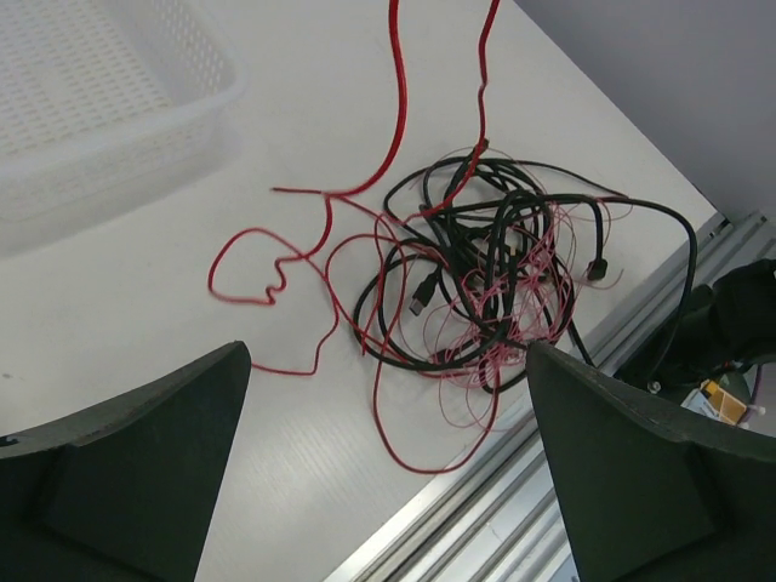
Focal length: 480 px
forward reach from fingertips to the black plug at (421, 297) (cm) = 20.7
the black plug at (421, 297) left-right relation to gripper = right
